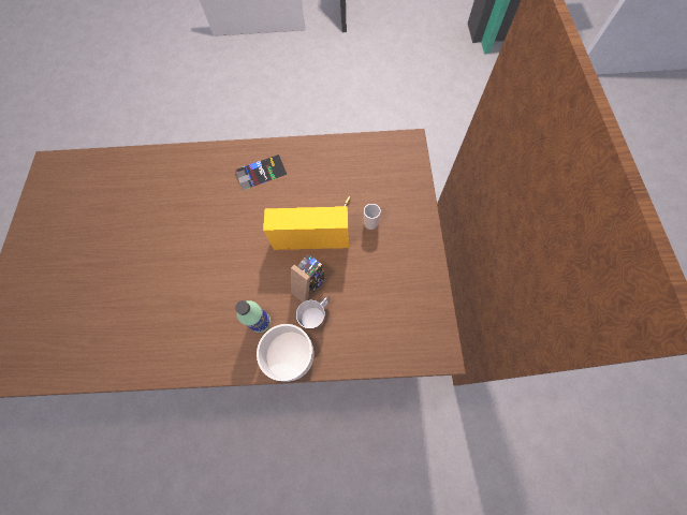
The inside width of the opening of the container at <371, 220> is 4.2cm.
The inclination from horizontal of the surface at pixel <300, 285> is 76 deg.
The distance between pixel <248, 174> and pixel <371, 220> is 42.5cm.
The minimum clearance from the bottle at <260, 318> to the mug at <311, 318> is 7.6cm.
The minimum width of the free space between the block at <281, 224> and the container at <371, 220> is 4.5cm.
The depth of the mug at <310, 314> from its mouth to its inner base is 5.5cm.
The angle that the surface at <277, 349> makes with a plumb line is 90 deg.
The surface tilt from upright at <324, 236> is 0 deg.
